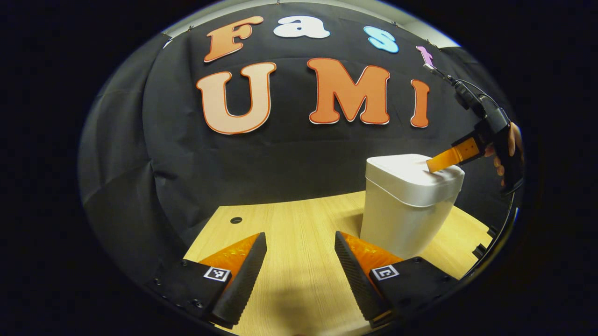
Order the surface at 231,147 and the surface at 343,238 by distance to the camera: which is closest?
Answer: the surface at 343,238
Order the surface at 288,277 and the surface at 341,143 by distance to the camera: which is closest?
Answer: the surface at 288,277
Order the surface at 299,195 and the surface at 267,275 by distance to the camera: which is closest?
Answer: the surface at 267,275
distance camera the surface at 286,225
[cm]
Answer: ~41.5 cm
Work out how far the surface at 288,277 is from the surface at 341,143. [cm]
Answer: ~43.7 cm
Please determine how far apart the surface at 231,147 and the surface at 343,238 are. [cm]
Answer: ~43.0 cm
